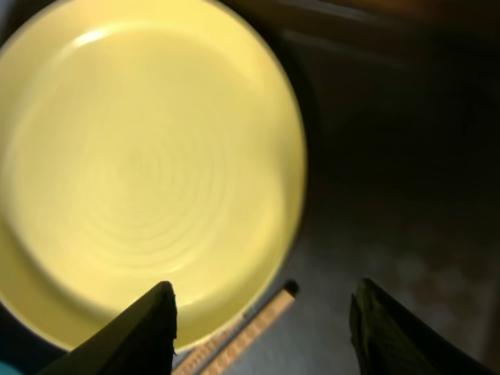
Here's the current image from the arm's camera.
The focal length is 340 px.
If I want the fingers aimed exactly at the yellow plate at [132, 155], how do I shift them without going forward?

Left 6.6cm, then up 1.2cm

What is the depth value of the yellow plate?

17.7cm

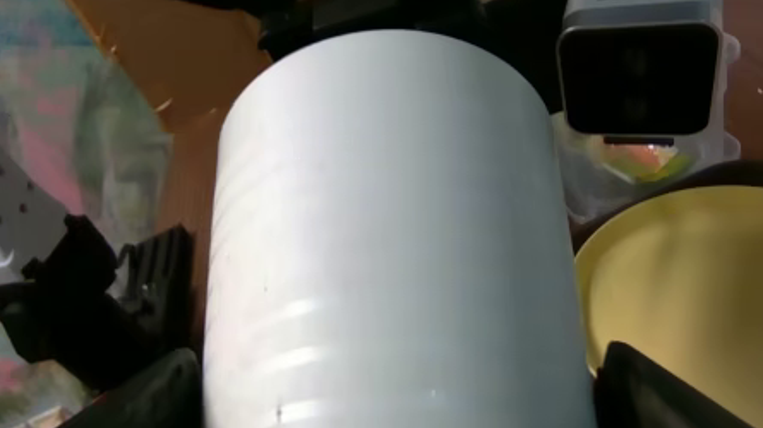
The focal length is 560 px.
What is the depth value of the yellow plate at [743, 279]?

34.3cm

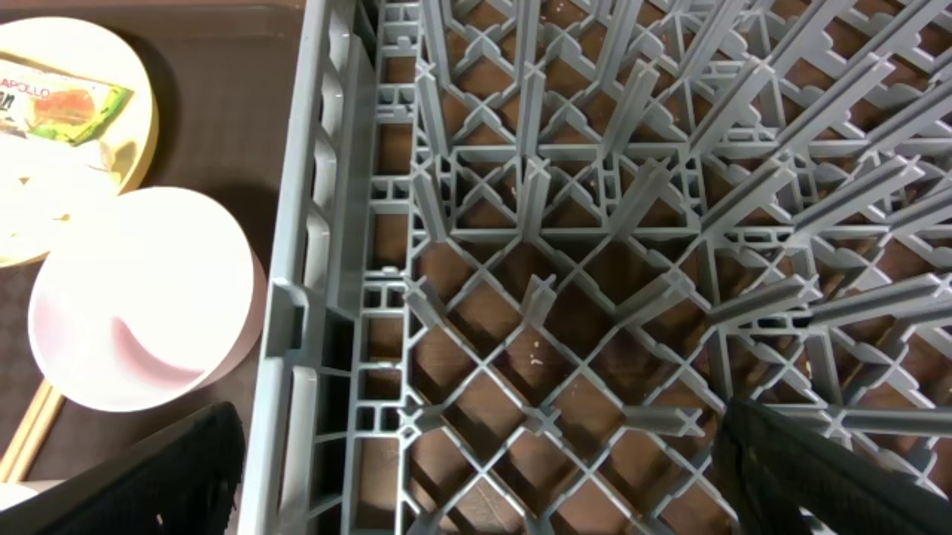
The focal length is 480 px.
What is the depth value of the yellow plate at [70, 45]?

33.6cm

